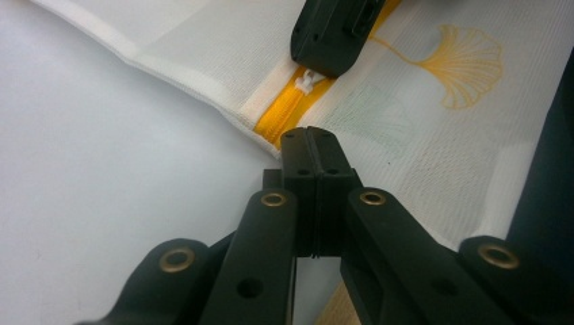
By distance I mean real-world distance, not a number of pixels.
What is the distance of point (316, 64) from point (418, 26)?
6.6 cm

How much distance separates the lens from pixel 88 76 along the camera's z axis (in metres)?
0.146

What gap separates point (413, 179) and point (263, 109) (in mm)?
65

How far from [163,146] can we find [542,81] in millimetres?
168

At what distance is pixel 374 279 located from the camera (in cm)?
6.4

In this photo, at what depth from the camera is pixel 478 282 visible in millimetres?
55

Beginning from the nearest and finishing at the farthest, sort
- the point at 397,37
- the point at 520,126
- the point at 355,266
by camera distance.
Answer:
1. the point at 355,266
2. the point at 520,126
3. the point at 397,37

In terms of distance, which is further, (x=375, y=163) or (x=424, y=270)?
(x=375, y=163)

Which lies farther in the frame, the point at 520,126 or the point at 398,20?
the point at 398,20

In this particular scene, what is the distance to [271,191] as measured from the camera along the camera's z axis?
0.076 meters

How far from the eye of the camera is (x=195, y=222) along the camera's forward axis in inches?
4.17

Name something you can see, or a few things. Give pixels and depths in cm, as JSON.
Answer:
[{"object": "zipper", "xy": [287, 113], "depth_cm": 11.7}]

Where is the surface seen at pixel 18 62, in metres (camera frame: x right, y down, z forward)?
(-0.142, -0.053, 0.154)

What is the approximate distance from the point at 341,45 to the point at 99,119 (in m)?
0.111

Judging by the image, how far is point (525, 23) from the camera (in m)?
0.146

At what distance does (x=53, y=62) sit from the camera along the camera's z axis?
152mm

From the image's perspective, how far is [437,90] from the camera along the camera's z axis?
5.09 inches

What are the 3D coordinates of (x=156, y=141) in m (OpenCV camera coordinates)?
(-0.056, -0.009, 0.124)
